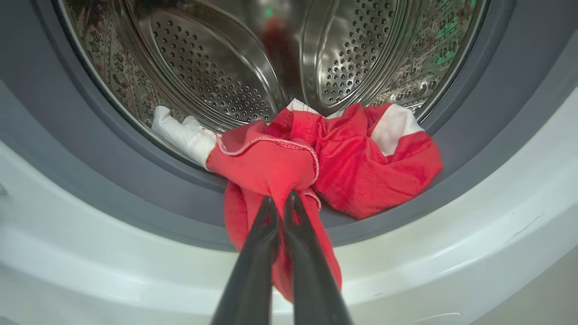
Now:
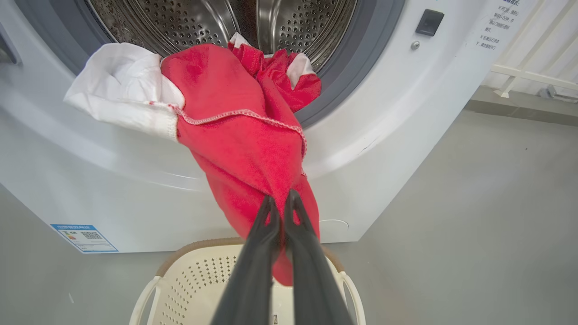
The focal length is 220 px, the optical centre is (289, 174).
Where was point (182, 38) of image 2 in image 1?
[219, 99]
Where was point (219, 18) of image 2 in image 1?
[259, 71]
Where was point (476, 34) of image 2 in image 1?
out of view
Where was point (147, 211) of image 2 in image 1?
out of view
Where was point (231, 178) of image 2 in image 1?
moved
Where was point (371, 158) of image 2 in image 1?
[513, 250]
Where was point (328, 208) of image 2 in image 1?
[431, 307]
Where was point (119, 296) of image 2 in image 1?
out of view
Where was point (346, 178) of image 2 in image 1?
[468, 276]
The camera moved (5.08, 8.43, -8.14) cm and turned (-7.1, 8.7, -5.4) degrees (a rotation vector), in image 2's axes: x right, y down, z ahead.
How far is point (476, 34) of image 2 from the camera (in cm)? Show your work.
Same point in image 1: out of view, so can't triangulate
Estimated depth ≈ 20.1 cm
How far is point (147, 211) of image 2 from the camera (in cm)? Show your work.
Same point in image 1: out of view, so can't triangulate
Estimated depth ≈ 33.2 cm
